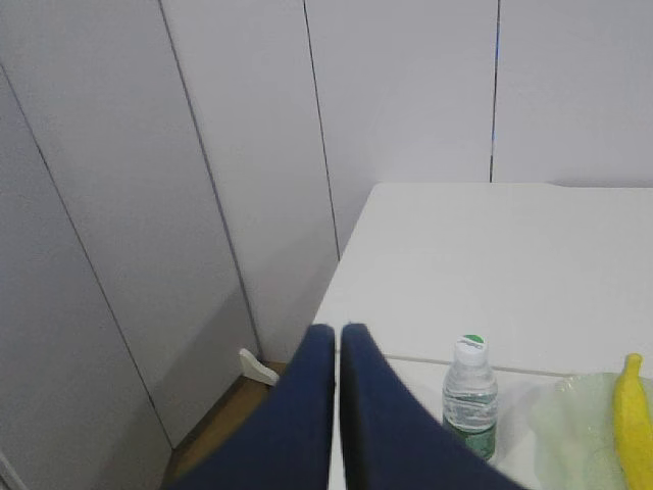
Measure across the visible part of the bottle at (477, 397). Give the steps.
Actual size ≈ 5.4 cm
Endpoints: (443, 397), (497, 397)
Size in pixels = 497 - 443 = 54 px
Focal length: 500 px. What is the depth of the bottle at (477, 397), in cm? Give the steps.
Distance from the camera = focal length * actual size / size in pixels = 500 * 5.4 / 54 = 50.0 cm
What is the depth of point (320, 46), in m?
1.108
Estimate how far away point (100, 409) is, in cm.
115.9
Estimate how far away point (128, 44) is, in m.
1.104
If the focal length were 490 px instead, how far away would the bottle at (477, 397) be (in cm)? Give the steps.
Distance from the camera = focal length * actual size / size in pixels = 490 * 5.4 / 54 = 49.0 cm
